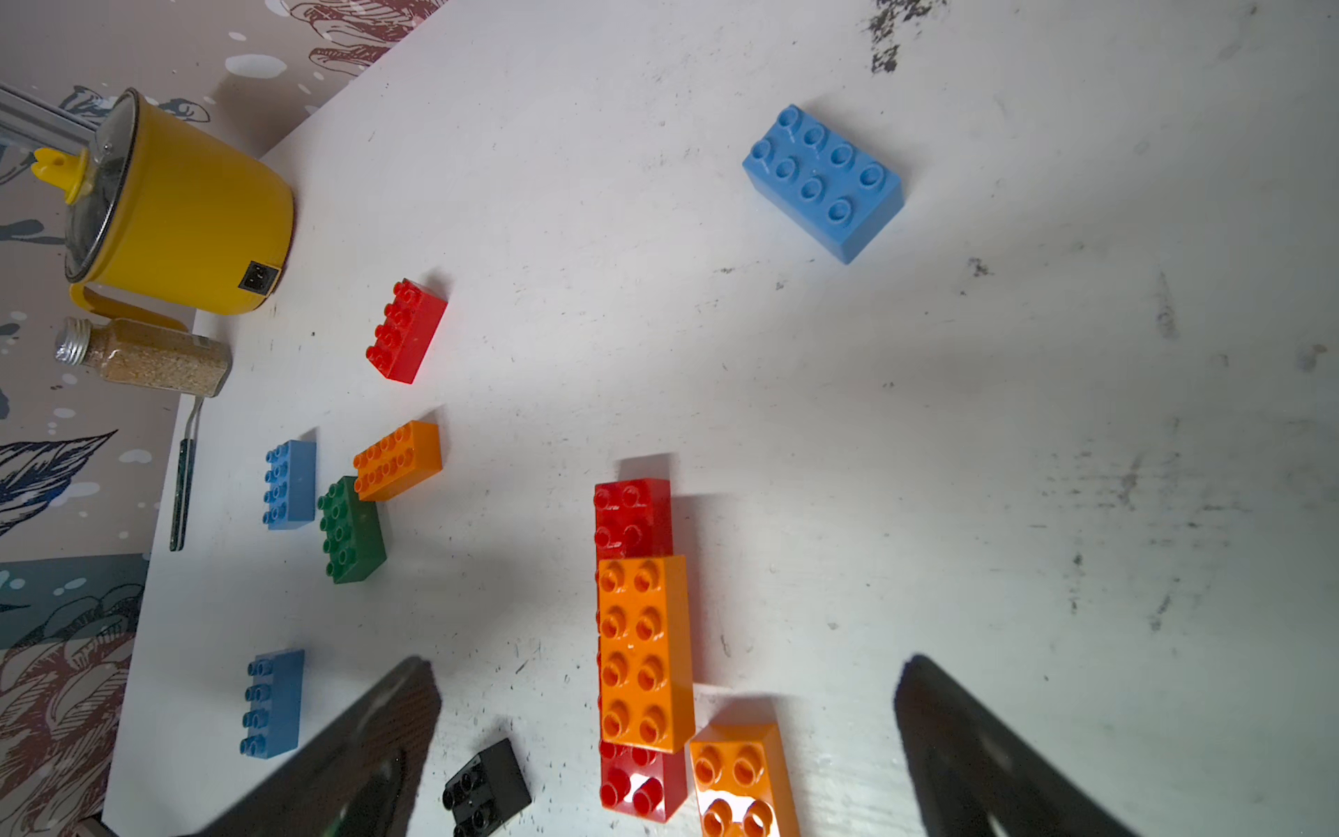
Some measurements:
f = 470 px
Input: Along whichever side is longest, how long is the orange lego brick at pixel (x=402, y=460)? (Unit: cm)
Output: 6.6
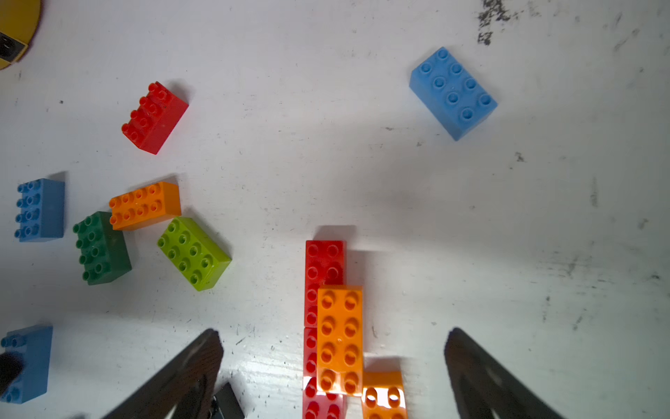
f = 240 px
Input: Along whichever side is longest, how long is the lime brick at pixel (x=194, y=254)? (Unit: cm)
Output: 6.6
